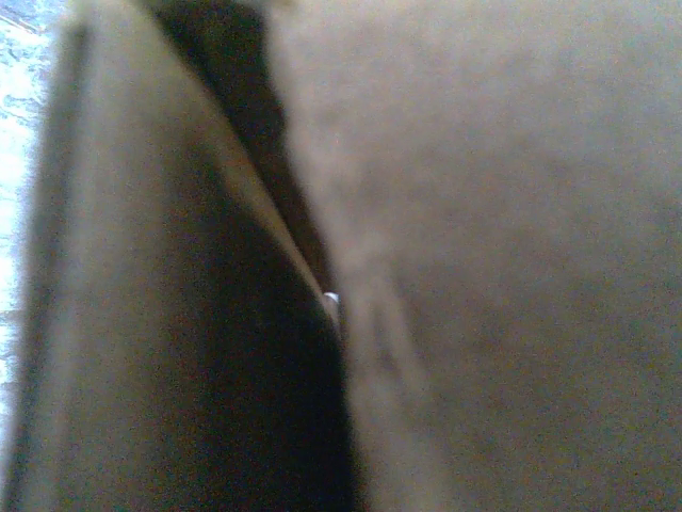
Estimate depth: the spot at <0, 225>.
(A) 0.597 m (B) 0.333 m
B
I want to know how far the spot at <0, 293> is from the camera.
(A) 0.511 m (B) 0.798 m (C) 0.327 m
C
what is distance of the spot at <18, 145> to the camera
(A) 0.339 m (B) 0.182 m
A
